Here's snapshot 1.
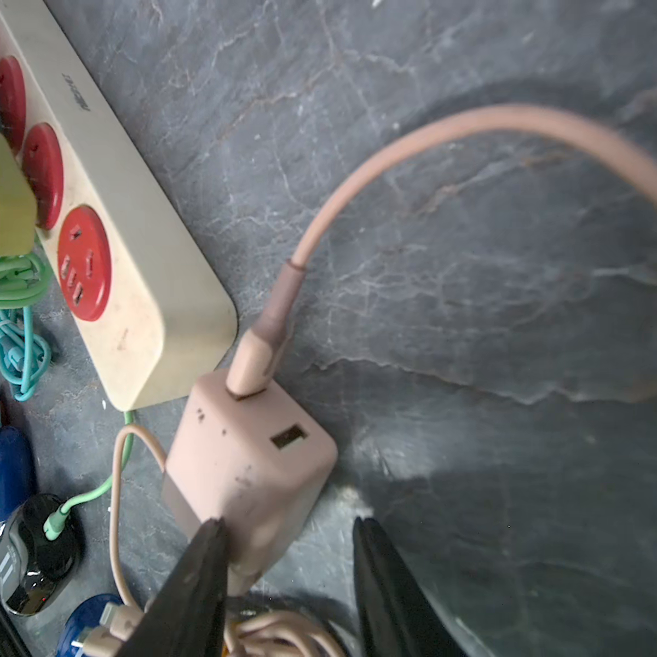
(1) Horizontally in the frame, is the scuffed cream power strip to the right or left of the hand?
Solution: left
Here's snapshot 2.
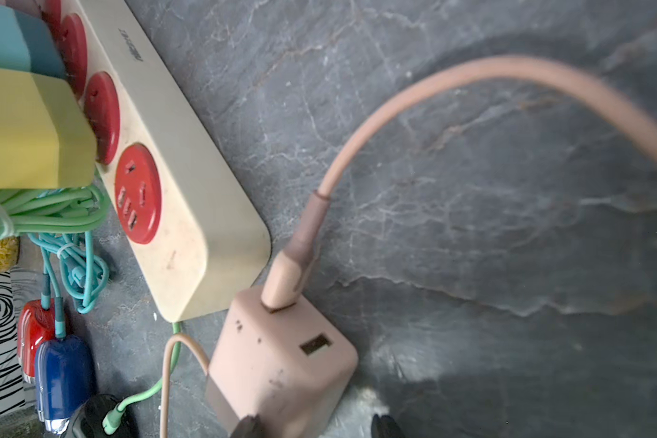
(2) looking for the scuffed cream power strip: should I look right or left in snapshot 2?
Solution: left
